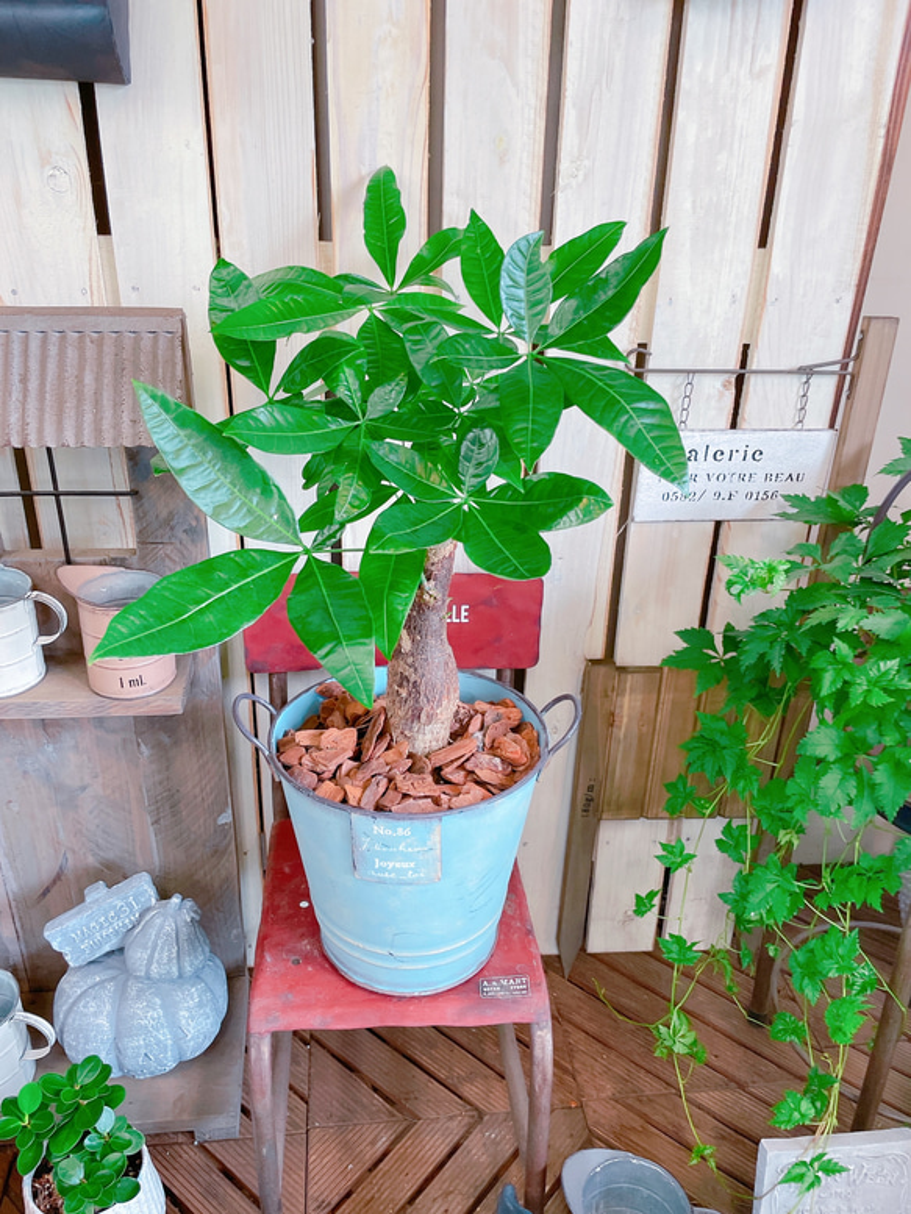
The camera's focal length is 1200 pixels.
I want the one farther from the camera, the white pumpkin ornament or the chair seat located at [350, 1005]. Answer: The white pumpkin ornament
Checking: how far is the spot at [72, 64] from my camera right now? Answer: 106 centimeters
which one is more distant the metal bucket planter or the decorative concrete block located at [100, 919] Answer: The decorative concrete block
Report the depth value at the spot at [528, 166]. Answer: 117 centimeters
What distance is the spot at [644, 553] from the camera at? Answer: 135 centimeters
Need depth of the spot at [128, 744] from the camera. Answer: 131 centimeters
